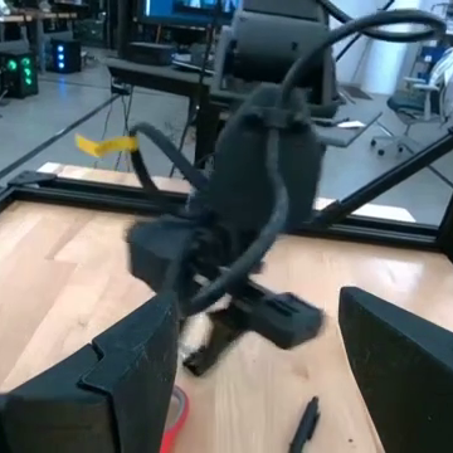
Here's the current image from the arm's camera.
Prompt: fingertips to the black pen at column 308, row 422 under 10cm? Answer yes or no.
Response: No.

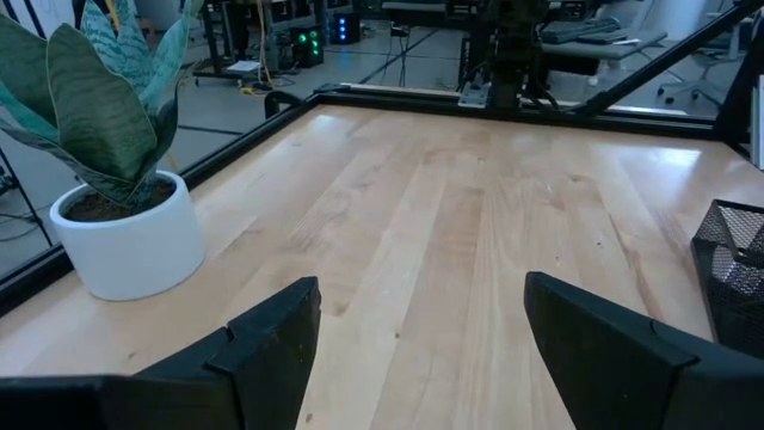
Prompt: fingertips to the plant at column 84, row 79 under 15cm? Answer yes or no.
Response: No.

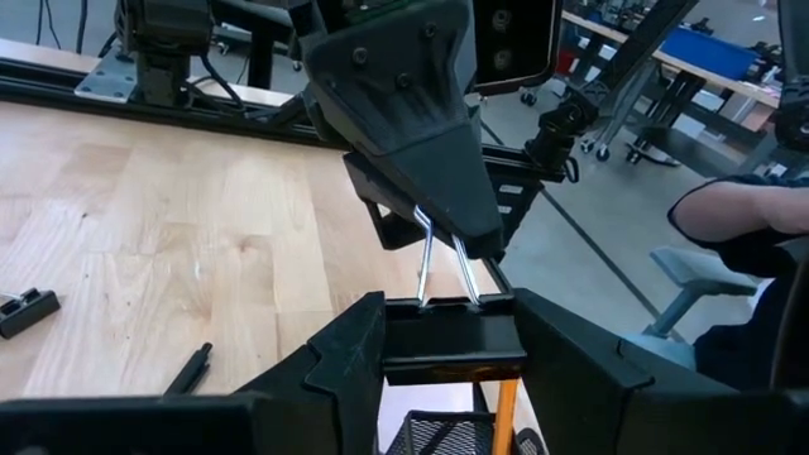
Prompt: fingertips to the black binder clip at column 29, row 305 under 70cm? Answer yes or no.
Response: Yes.

